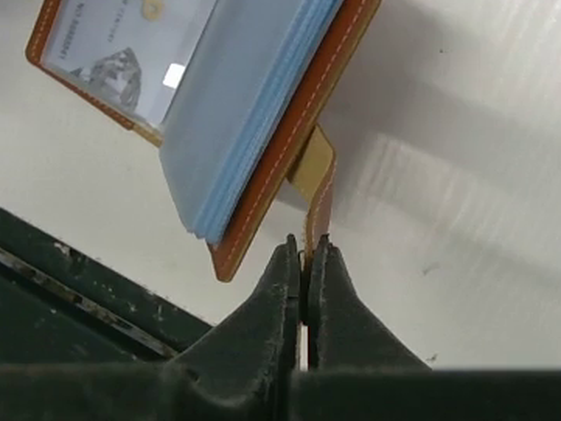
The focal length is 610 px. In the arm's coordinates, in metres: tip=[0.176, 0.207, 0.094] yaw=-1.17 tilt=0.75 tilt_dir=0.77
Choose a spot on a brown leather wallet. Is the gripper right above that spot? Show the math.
Brown leather wallet: at (299, 154)
Going straight down, the gripper lands at: (391, 195)
Offset right in the picture ≈ -0.018 m
Offset up in the picture ≈ 0.021 m
Picture right, in the arm's axes = (cos(yaw), sin(yaw)) = (cos(-1.17), sin(-1.17)) = (0.390, -0.921)
Picture up, in the arm's axes = (-sin(yaw), cos(yaw)) = (0.921, 0.390)
Move = offset right · picture right + offset up · picture up = -0.018 · (0.390, -0.921) + 0.021 · (0.921, 0.390) = (0.012, 0.025) m
Goal = tip + move = (0.176, 0.207) + (0.012, 0.025) = (0.188, 0.232) m
Distance to move = √(0.012² + 0.025²) = 0.028 m
Lined up (within 0.02 m)? 0.028 ≥ 0.02, so no
